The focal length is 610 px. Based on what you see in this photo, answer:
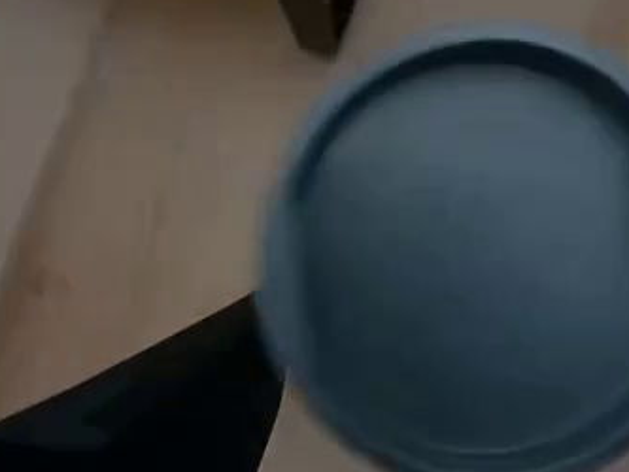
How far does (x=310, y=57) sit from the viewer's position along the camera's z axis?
0.170m

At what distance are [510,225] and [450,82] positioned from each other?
2.3cm

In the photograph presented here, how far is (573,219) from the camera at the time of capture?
0.277 ft

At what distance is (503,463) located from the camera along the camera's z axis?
0.085 meters

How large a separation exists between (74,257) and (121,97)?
0.044 m

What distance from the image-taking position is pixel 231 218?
0.172 metres

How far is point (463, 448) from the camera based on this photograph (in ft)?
0.286

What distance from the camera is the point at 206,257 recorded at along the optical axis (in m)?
0.172

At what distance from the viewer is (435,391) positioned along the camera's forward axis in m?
0.088

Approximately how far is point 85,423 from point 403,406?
42 millimetres

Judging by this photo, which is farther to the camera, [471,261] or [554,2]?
[554,2]

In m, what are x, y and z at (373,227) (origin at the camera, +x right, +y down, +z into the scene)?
(0.009, -0.001, 0.089)

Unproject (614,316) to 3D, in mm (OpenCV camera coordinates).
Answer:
(44, 12, 84)

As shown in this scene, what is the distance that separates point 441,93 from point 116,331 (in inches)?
4.71

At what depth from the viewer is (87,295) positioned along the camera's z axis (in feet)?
0.572

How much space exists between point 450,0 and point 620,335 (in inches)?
4.60

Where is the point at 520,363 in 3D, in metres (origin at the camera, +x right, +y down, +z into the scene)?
(0.030, 0.019, 0.086)

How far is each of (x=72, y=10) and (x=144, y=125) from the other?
3.6cm

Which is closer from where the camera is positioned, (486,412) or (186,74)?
(486,412)

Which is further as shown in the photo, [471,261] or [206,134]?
[206,134]

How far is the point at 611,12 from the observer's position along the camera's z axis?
0.535ft
